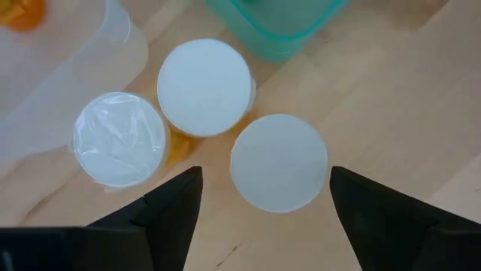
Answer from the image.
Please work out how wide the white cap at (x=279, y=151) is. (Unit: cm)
4.4 cm
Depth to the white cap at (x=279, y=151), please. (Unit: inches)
4.4 in
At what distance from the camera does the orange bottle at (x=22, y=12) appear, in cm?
17.8 cm
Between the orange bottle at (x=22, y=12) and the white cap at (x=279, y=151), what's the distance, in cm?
21.4 cm
